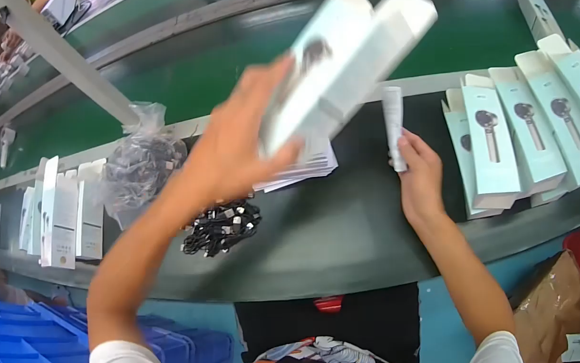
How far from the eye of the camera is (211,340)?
112.5 centimetres

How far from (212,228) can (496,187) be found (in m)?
0.412

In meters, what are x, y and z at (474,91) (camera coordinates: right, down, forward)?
(0.261, -0.120, 0.337)

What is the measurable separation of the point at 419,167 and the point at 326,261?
19.8cm

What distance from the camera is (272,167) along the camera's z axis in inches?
9.84

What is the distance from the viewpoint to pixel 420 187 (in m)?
0.350

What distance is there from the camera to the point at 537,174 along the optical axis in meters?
0.273

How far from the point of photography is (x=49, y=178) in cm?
45.9

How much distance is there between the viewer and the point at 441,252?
0.340 m

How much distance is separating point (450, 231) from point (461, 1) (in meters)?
0.588

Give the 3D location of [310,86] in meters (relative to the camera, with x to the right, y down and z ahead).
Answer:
(0.019, -0.083, 0.248)

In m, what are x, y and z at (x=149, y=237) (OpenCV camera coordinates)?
(-0.136, 0.057, 0.259)

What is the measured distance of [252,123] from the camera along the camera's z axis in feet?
0.813

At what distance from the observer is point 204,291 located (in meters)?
0.452

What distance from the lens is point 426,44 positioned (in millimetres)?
546

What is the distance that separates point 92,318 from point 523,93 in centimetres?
64.6
